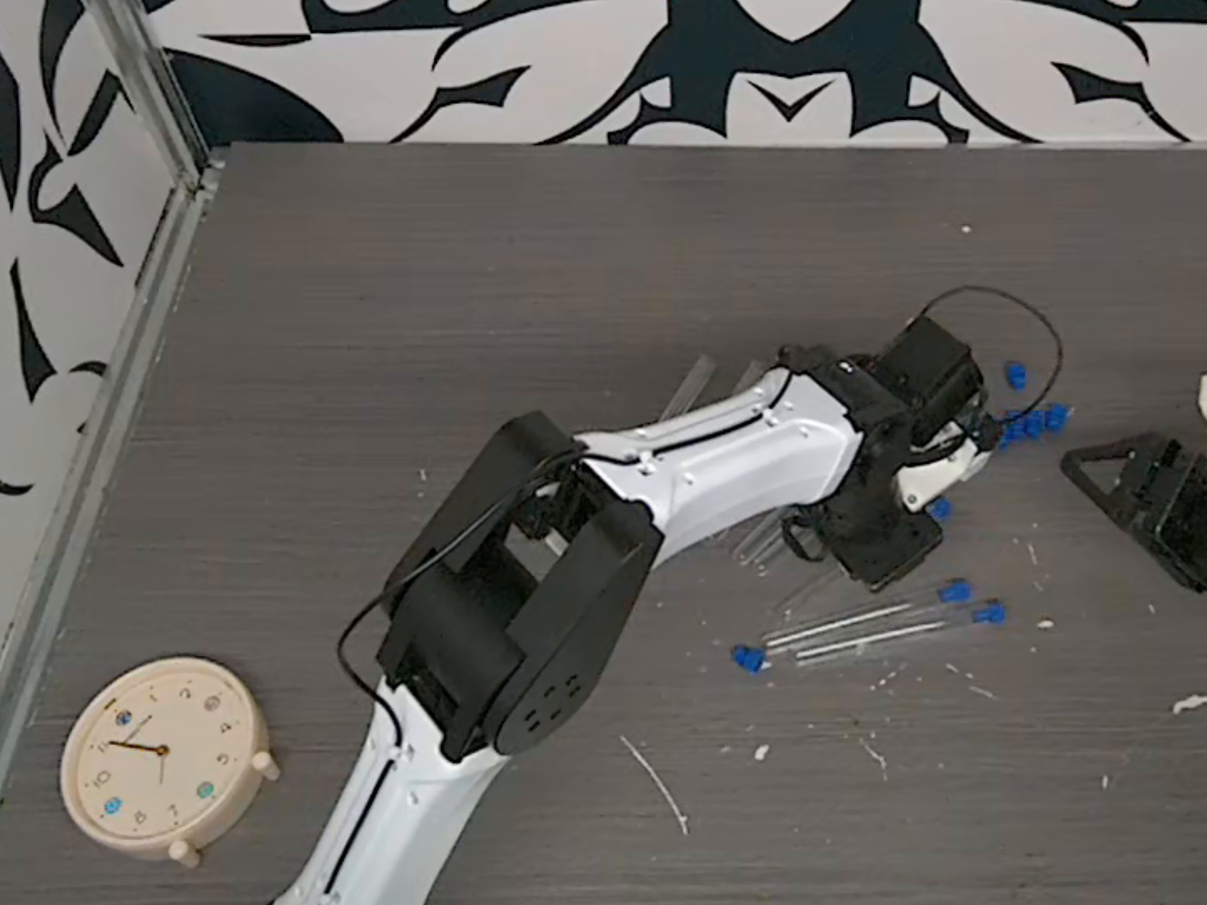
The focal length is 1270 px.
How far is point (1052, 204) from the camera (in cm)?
125.4
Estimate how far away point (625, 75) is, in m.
1.219
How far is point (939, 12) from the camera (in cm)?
117.8
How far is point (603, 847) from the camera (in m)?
0.833
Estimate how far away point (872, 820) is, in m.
0.847
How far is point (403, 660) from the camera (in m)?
0.578
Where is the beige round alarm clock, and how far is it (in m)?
(167, 755), 0.838 m
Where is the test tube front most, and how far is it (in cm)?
(992, 613), 93.0 cm
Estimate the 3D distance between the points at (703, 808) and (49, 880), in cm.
42.8
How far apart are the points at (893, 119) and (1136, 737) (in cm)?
61.7
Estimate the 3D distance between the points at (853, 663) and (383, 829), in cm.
40.5
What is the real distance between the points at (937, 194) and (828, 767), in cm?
60.1
